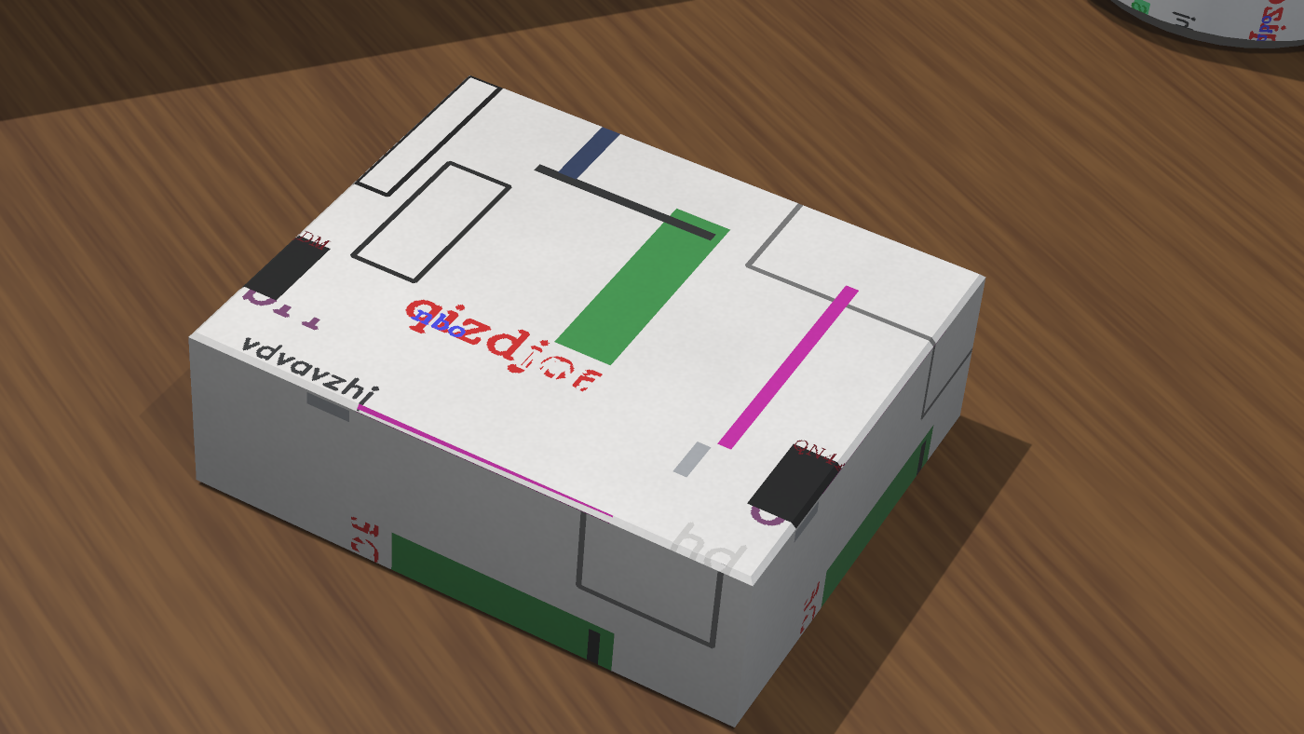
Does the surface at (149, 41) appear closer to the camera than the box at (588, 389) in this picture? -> no
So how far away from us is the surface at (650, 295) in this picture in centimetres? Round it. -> 43
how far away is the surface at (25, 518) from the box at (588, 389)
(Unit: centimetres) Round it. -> 9
